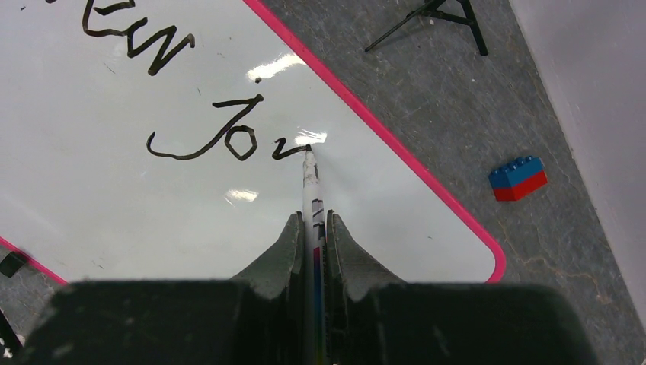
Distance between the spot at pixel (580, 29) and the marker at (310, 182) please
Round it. Approximately 51 cm
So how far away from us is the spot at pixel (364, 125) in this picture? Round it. Approximately 18 cm
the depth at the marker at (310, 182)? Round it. Approximately 16 cm
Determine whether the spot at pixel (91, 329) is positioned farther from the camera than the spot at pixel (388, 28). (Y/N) N
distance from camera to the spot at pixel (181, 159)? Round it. Approximately 21 cm
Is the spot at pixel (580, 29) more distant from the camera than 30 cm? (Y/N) Y
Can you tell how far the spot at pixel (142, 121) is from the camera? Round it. Approximately 20 cm
